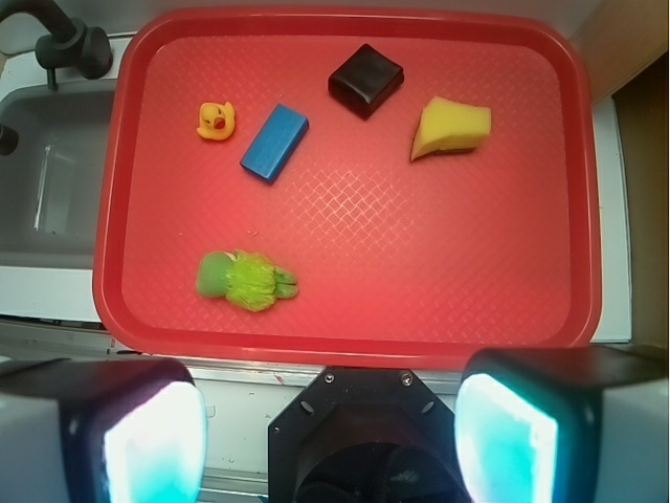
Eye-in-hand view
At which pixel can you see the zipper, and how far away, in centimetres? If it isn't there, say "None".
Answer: None
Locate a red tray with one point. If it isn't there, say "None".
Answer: (418,262)
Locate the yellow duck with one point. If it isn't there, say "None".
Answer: (216,119)
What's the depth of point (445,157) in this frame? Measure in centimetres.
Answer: Estimated at 32.8cm.
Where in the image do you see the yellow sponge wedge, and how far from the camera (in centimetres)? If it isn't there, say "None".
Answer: (453,126), 30.4cm
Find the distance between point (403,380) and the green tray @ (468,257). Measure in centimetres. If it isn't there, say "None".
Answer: None
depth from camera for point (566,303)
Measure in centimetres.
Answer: The depth is 31.5cm.
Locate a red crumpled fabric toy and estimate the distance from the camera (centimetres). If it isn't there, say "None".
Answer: None
